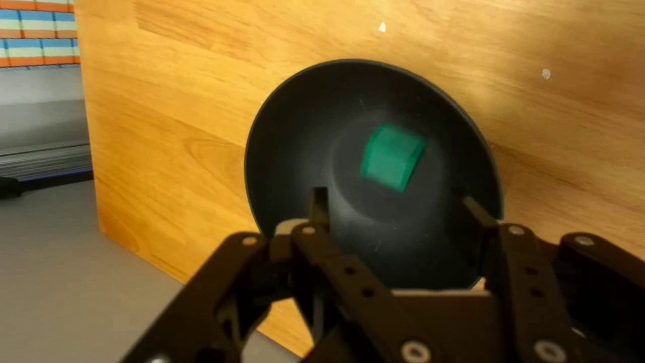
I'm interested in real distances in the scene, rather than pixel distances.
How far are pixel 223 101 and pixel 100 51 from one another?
0.194m

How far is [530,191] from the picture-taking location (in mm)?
239

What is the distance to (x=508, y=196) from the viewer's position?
24.6 centimetres

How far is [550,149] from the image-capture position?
0.741ft

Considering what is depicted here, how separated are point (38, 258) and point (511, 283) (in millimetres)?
641

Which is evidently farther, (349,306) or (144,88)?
(144,88)

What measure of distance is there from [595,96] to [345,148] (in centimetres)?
16.1

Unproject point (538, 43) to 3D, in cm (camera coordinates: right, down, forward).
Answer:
(12.3, -8.0, 21.2)

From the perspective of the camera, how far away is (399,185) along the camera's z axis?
0.265 m

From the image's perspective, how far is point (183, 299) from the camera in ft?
0.295

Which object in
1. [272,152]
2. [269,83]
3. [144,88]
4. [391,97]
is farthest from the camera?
[144,88]

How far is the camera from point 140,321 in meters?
0.458

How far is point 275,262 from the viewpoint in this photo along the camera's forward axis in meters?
0.114

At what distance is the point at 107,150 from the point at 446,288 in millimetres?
476

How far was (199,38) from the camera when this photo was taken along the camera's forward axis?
0.354 meters

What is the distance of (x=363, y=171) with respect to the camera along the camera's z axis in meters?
0.279

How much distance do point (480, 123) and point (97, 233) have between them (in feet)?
1.949

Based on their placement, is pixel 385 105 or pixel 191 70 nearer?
pixel 385 105

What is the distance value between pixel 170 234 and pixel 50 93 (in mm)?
400

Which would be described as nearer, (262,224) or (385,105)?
(385,105)

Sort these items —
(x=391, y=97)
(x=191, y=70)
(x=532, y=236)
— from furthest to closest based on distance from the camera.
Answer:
1. (x=191, y=70)
2. (x=391, y=97)
3. (x=532, y=236)

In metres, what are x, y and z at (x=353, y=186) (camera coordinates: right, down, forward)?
(0.024, 0.003, 0.297)

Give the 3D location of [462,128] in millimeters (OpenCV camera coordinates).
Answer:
(80, -32, 215)
